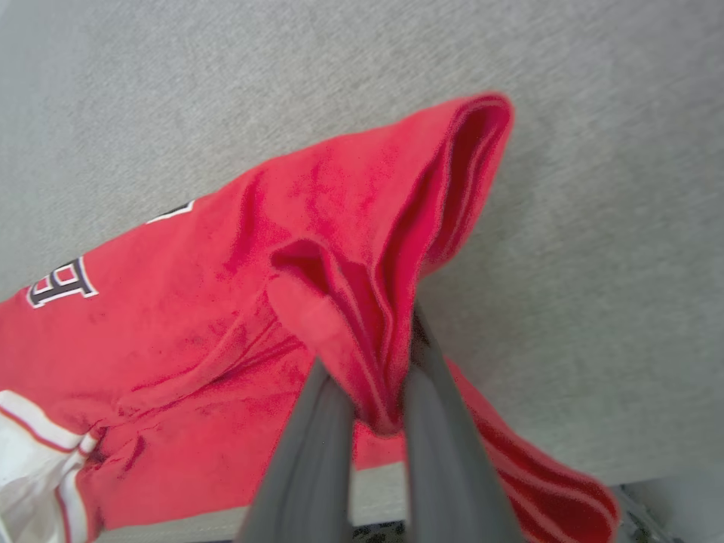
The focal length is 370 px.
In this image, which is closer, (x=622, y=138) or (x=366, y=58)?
(x=622, y=138)

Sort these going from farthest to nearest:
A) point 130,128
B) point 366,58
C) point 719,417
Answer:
point 130,128 → point 366,58 → point 719,417

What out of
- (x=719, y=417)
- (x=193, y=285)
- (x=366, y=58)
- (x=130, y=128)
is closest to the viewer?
(x=719, y=417)

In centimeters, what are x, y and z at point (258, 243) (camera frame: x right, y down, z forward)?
(-4.3, -1.2, 15.4)

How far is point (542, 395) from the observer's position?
0.12 m

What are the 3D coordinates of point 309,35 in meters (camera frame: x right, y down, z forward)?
(-0.022, -0.099, 0.152)

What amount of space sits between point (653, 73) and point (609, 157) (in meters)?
0.03

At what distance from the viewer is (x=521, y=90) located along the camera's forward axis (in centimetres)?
12.1

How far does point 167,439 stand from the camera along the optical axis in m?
0.19

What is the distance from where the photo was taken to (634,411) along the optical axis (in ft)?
0.37

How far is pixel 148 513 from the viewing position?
0.20 meters

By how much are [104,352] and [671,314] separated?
25.5cm

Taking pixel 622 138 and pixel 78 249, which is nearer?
pixel 622 138

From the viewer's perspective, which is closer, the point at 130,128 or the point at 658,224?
the point at 658,224

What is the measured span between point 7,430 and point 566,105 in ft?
1.24

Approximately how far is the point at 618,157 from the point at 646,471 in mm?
101

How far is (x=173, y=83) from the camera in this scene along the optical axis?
0.607ft

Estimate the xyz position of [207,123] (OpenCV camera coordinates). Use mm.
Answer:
(-73, -70, 174)

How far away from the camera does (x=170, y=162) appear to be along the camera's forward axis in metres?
0.18

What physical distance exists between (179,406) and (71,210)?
0.14m

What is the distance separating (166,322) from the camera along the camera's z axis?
17.7 cm

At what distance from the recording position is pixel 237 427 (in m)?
0.17

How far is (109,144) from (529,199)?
22.0cm
